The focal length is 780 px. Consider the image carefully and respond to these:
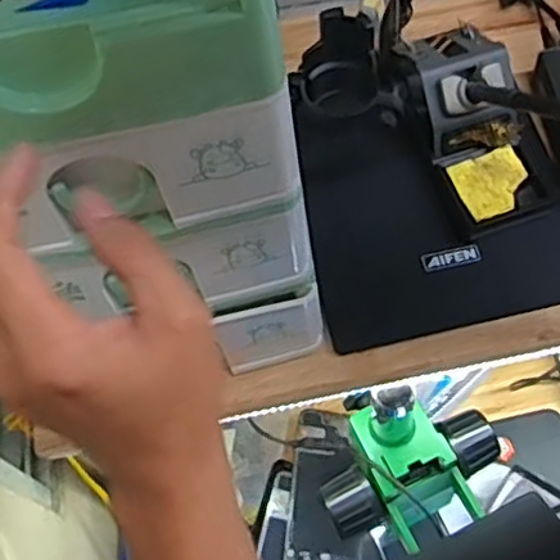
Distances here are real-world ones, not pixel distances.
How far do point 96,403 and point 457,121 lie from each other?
0.369 meters

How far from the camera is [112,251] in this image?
298 millimetres

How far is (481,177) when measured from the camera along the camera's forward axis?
1.847ft

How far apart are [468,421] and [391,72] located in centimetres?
28.9

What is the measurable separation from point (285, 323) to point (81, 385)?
0.764ft

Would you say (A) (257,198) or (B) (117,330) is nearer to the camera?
(B) (117,330)

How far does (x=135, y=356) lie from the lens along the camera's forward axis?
0.935 ft

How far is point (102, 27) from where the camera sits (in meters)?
0.288

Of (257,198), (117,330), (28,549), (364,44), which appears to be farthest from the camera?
(28,549)

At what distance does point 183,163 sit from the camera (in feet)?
1.165

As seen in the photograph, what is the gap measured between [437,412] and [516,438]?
0.083m

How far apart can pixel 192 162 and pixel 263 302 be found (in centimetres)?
14.3

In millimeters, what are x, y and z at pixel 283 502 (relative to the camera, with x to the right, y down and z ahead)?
(4, 210, 739)

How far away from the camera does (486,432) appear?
0.612m

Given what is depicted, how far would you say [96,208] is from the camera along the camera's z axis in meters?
0.304

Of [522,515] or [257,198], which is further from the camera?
[522,515]

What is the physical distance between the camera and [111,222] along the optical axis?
11.84 inches

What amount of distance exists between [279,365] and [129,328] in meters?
0.252

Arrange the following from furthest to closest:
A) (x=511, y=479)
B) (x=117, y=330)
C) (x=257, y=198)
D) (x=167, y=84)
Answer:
(x=511, y=479)
(x=257, y=198)
(x=167, y=84)
(x=117, y=330)

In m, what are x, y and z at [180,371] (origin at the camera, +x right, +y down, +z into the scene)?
(-0.037, 0.035, 0.299)

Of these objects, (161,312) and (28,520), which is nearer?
(161,312)

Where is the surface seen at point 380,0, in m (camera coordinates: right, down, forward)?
(0.069, -0.190, 0.526)

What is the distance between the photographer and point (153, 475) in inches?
12.05
